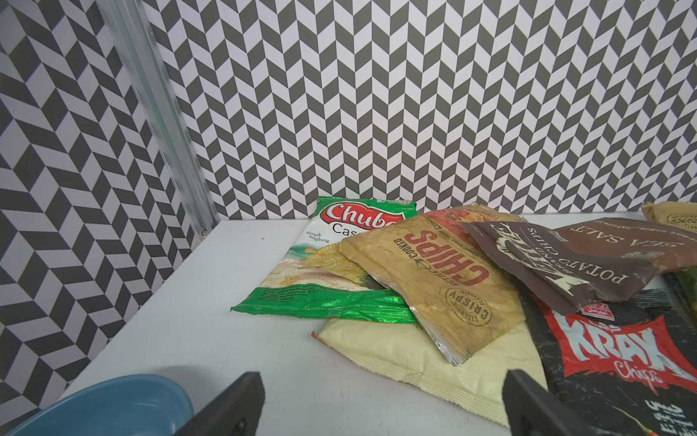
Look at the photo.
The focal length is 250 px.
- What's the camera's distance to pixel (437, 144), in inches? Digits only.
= 17.7
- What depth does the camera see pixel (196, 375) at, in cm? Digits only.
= 24.8
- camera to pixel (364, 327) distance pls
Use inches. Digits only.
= 9.9
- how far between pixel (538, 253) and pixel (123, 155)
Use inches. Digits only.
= 22.5
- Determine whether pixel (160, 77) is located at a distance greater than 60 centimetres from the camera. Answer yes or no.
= no
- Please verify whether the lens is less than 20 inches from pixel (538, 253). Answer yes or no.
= yes
